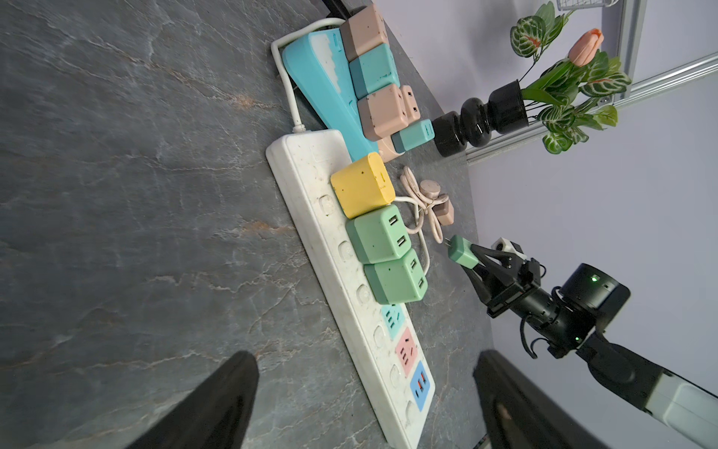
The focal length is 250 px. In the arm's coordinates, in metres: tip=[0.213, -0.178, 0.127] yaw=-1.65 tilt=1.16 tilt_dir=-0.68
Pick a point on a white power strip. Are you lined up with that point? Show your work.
White power strip: pixel (305, 156)
Spot straight below the gripper: (221, 351)
Error right in the picture: about 0.025 m
Error up in the picture: about 0.137 m
Picture right, in the arm's axes = (cos(yaw), sin(yaw)) = (cos(-1.65), sin(-1.65)) = (-0.079, -0.997)
Picture up, in the arm's axes = (-sin(yaw), cos(yaw)) = (0.997, -0.079)
Move = error right * picture right + error up * picture up = 0.025 * (-0.079, -0.997) + 0.137 * (0.997, -0.079) = (0.135, -0.036) m
Goal = tip + move = (0.213, -0.178) + (0.135, -0.036) = (0.348, -0.214) m
Distance to move = sqrt(0.135^2 + (-0.036)^2) = 0.140 m
Lined up (within 0.02 m)? 0.140 >= 0.02, so no
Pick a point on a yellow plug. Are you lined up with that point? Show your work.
Yellow plug: pixel (362, 184)
Spot straight below the gripper: (221, 351)
Error right in the picture: about 0.060 m
Error up in the picture: about 0.116 m
Picture right, in the arm's axes = (cos(yaw), sin(yaw)) = (cos(-1.65), sin(-1.65)) = (-0.079, -0.997)
Picture up, in the arm's axes = (-sin(yaw), cos(yaw)) = (0.997, -0.079)
Move = error right * picture right + error up * picture up = 0.060 * (-0.079, -0.997) + 0.116 * (0.997, -0.079) = (0.111, -0.069) m
Goal = tip + move = (0.213, -0.178) + (0.111, -0.069) = (0.324, -0.247) m
Distance to move = sqrt(0.111^2 + (-0.069)^2) = 0.131 m
Lined up (within 0.02 m)? 0.131 >= 0.02, so no
